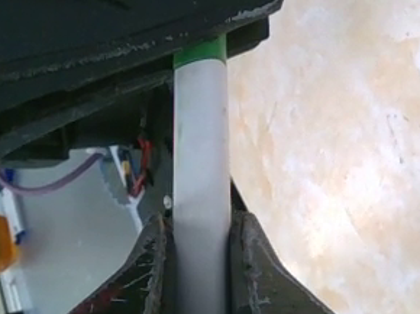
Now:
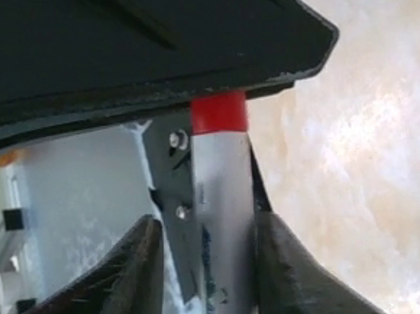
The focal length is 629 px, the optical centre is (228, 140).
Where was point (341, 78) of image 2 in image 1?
[309, 117]
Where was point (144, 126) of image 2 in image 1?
[137, 199]
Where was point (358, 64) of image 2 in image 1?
[321, 100]
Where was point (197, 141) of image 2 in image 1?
moved
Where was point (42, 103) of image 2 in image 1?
moved
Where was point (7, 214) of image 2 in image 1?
out of view
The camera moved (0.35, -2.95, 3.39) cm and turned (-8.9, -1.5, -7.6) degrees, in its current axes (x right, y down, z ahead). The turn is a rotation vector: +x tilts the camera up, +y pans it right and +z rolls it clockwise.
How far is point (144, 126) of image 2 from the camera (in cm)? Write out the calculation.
Same point in image 1: (137, 199)
Lens distortion: small
Without the rotation = (137, 199) rotated by (8.9, 1.5, 7.6) degrees = (153, 90)
Parallax in y = 90 - 126 = -36 px
Pixels from centre = 90 - 140 = -50 px
Depth = (focal length * move down - pixels from centre * move ahead) / parallax = (629 * (-2.95) - (-50) * 3.39) / (-36) = (-1855.55 - (-169.5)) / (-36) = -1686.05 / (-36) = 46.8 cm
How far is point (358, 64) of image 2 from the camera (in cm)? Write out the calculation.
Same point in image 1: (321, 100)
Lens distortion: small
Without the rotation = (321, 100) rotated by (8.9, 1.5, 7.6) degrees = (351, 14)
Parallax in y = 14 - 64 = -50 px
Pixels from centre = 14 - 140 = -126 px
Depth = (focal length * move down - pixels from centre * move ahead) / parallax = (629 * (-2.95) - (-126) * 3.39) / (-50) = (-1855.55 - (-427.14)) / (-50) = -1428.41 / (-50) = 28.6 cm
